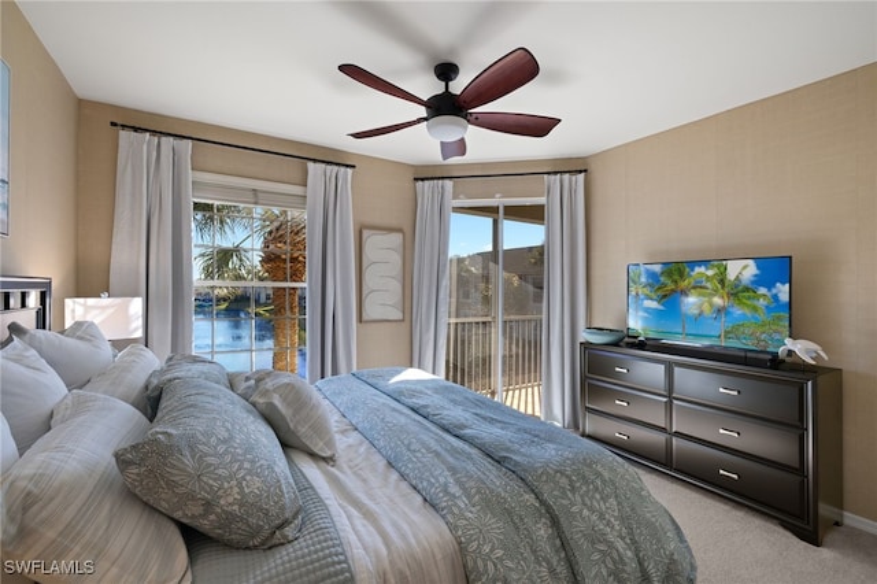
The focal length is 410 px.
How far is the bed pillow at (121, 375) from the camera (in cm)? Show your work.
Edge pixels: (82, 387), (149, 414)
Actual span ≈ 27.7 cm
Apparent span = sqrt((149 - 82)^2 + (414 - 387)^2) = 72 px
Distance from the camera = focal length * actual span / apparent span = 410 * 27.7 / 72 = 157.7 cm
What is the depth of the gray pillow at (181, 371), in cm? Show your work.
Edge pixels: (147, 399), (226, 369)
Actual span ≈ 34.6 cm
Apparent span = sqrt((226 - 147)^2 + (399 - 369)^2) = 85 px
Distance from the camera = focal length * actual span / apparent span = 410 * 34.6 / 85 = 166.9 cm
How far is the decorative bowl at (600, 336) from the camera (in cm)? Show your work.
Edge pixels: (581, 335), (624, 337)
Actual span ≈ 36.4 cm
Apparent span = sqrt((624 - 581)^2 + (337 - 335)^2) = 43 px
Distance from the camera = focal length * actual span / apparent span = 410 * 36.4 / 43 = 347.1 cm
